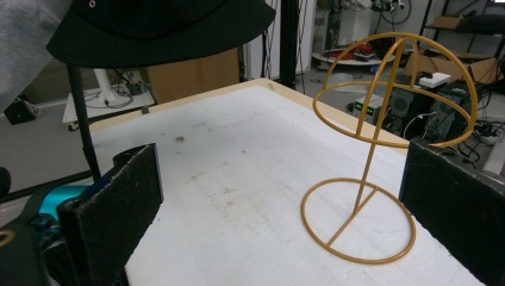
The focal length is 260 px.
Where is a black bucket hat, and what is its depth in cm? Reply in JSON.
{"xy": [114, 33], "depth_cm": 31.8}
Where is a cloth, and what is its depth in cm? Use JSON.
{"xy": [30, 17], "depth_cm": 36.7}
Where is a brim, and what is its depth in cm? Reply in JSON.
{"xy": [82, 45], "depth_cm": 30.7}
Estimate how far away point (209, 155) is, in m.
0.529
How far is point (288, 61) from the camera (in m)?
1.634
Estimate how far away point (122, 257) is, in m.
0.063
